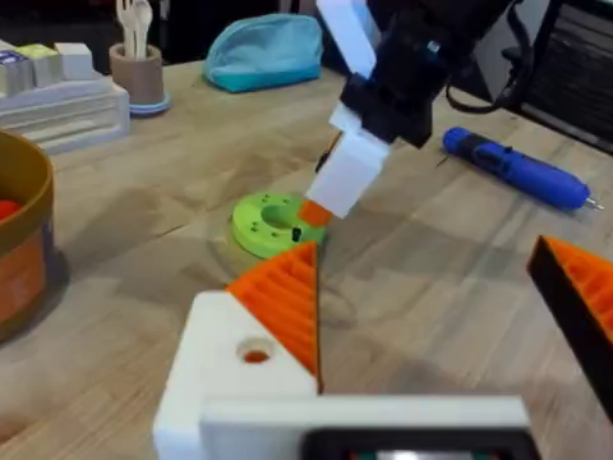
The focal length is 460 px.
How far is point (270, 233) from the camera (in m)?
0.416
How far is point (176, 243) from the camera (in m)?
0.408
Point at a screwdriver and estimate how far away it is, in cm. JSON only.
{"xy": [534, 176], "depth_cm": 60.7}
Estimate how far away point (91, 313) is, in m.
0.333
